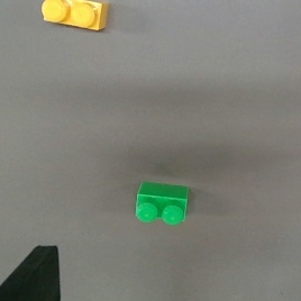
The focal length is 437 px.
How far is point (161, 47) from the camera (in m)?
0.54
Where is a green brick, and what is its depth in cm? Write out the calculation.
Location: (163, 202)
Edges: (135, 200), (187, 206)
Apparent size = √((187 − 135)² + (206 − 200)²) = 52 px
Real size ≈ 6.5 cm
Depth = focal length × real size / apparent size = 437 × 6.5 / 52 = 54.6 cm
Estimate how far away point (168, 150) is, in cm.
57.4
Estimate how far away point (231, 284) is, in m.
0.63
